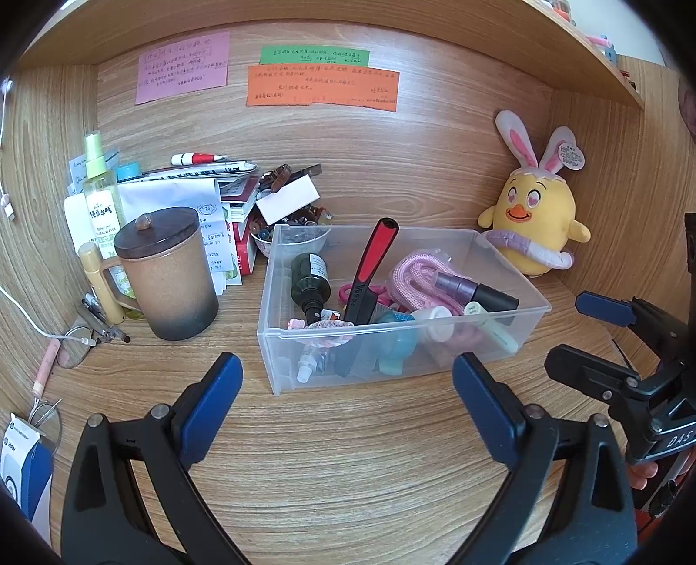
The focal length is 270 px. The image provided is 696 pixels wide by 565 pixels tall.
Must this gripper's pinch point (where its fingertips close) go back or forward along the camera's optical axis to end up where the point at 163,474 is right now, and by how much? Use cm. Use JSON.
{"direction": "back", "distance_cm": 9.1}

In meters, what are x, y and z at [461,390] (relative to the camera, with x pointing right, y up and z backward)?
(0.048, -0.046, -0.098)

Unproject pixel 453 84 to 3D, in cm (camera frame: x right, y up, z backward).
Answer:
(16.2, 30.2, -30.4)

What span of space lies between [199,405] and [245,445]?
12.6 cm

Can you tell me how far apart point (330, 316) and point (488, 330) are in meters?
0.141

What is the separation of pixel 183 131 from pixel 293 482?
0.423 metres

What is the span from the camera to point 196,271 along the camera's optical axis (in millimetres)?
218

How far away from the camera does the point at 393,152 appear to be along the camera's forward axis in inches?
14.32

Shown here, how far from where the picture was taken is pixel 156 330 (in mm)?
218

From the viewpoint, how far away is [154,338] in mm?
230

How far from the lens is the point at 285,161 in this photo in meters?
0.344

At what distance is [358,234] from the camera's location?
0.989 feet

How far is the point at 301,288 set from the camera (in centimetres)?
26.0

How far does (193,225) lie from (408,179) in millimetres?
319

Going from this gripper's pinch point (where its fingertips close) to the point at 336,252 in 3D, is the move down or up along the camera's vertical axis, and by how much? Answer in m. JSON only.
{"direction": "up", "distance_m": 0.069}

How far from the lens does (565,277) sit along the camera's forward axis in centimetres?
37.1

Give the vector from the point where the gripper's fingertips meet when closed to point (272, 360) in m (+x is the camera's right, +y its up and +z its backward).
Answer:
(-0.052, -0.020, -0.043)

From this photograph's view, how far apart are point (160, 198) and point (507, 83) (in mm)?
535

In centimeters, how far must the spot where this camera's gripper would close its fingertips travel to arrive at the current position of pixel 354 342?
4.6

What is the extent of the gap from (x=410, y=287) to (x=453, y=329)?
94 mm

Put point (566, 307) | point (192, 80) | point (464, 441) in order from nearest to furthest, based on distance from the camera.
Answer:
point (464, 441)
point (192, 80)
point (566, 307)

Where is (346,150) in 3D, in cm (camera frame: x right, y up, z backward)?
(-0.1, 18.7, -35.2)

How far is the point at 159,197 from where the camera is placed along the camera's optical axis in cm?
21.0

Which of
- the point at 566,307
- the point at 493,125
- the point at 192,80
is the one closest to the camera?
the point at 192,80

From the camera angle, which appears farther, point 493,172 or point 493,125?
point 493,172

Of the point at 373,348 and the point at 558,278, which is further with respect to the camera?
the point at 558,278

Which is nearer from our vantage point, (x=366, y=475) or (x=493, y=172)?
(x=366, y=475)
